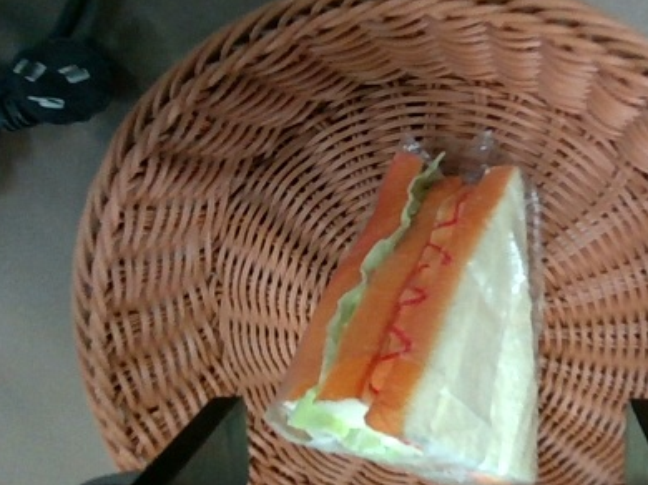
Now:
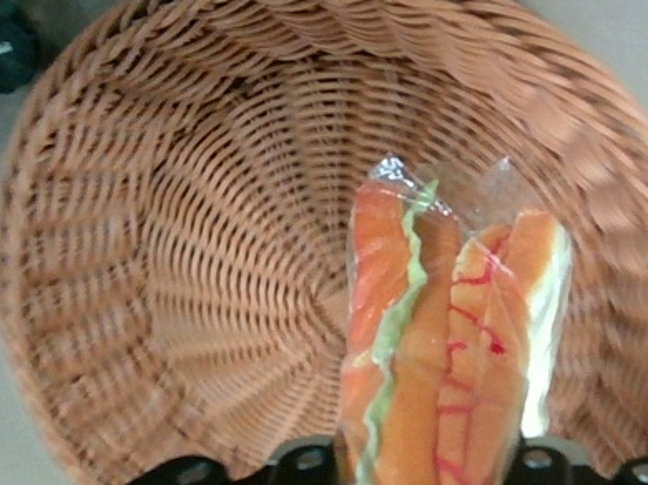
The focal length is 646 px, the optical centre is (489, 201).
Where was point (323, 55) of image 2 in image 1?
[408, 79]
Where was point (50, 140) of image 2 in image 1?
[140, 168]
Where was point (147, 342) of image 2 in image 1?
[218, 368]
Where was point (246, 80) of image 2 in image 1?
[329, 105]
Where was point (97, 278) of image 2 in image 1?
[173, 305]
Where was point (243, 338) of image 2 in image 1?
hidden
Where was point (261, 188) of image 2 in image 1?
[343, 213]
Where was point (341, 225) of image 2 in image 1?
hidden
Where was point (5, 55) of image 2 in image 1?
[84, 82]
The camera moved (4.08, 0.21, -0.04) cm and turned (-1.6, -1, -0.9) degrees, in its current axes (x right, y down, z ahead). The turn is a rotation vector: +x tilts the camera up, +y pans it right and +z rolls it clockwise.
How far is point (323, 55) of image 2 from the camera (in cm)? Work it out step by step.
Match in image 1: (408, 79)
Lens distortion: small
With the camera's turn undone = (408, 79) rotated by (1.6, 1, 0.9) degrees = (421, 59)
Disparity in x = 421 − 323 = 98 px
Pixels from centre = 421 − 489 = -68 px
Depth = (focal length × move right − pixels from centre × move ahead) ÷ disparity = (646 × 4.08 − (-68) × (-0.04)) ÷ 98 = (2635.68 − 2.72) ÷ 98 = 2632.96 ÷ 98 = 26.9 cm
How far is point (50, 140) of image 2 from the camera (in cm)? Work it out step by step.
Match in image 1: (140, 168)
Lens distortion: small
With the camera's turn undone = (140, 168) rotated by (1.6, 1, 0.9) degrees = (154, 145)
Disparity in x = 154 − 50 = 104 px
Pixels from centre = 154 − 489 = -335 px
Depth = (focal length × move right − pixels from centre × move ahead) ÷ disparity = (646 × 4.08 − (-335) × (-0.04)) ÷ 104 = (2635.68 − 13.4) ÷ 104 = 2622.28 ÷ 104 = 25.2 cm
